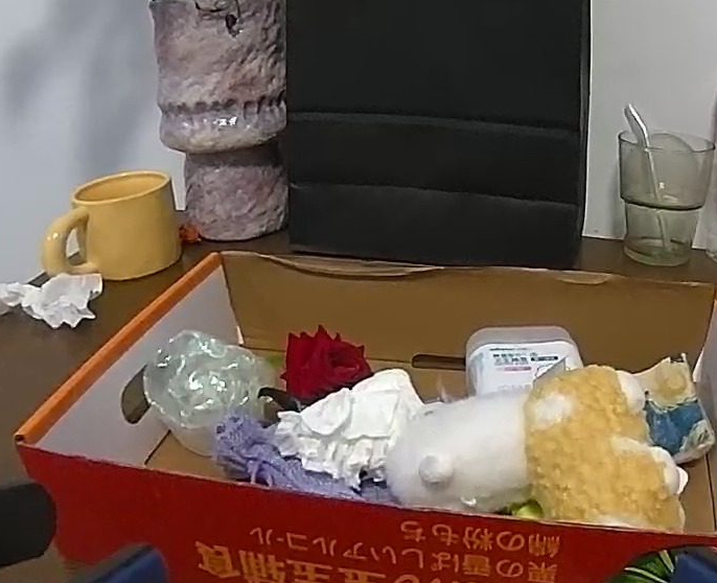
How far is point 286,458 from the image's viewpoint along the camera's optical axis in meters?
0.37

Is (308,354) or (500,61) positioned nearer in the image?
(308,354)

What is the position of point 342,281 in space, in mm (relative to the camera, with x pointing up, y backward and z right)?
(6, -501, -10)

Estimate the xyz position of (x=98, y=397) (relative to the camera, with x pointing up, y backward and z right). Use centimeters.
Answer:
(-5.2, -38.5, -13.5)

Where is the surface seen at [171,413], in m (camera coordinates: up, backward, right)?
(-0.064, -0.407, -0.101)

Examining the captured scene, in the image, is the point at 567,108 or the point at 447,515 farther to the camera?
the point at 567,108

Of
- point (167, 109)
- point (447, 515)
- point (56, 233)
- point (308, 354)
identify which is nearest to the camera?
point (447, 515)

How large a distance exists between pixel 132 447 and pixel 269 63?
406mm

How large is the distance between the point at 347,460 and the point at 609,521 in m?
0.14

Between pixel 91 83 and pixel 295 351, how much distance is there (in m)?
0.59

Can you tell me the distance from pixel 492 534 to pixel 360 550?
54mm

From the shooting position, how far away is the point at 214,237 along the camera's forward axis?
75.1cm

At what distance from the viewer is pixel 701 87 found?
63.8 cm

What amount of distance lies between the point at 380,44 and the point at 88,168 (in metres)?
0.46

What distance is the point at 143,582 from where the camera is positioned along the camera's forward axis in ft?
0.39

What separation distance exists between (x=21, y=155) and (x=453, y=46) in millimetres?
626

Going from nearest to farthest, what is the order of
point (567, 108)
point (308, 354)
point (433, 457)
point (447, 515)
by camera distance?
point (447, 515)
point (433, 457)
point (308, 354)
point (567, 108)

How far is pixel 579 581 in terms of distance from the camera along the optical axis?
26.7 cm

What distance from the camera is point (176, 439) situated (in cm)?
43.8

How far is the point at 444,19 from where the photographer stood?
592 mm

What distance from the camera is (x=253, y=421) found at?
0.38m

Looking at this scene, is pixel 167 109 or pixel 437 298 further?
pixel 167 109

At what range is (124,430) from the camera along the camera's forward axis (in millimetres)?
406
